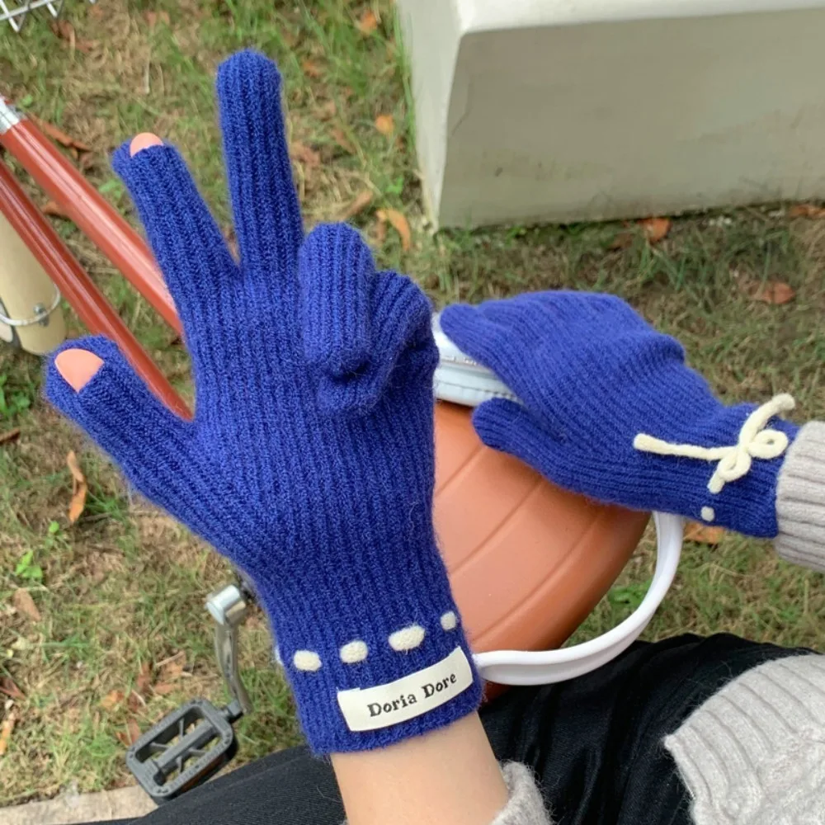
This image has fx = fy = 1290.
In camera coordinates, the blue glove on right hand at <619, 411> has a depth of 22 inches.
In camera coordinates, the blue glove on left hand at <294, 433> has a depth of 18 inches.
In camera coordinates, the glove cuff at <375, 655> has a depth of 19 inches.
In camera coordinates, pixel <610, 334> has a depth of 23 inches.
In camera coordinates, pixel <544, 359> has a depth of 23 inches.
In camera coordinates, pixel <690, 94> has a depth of 30 inches.
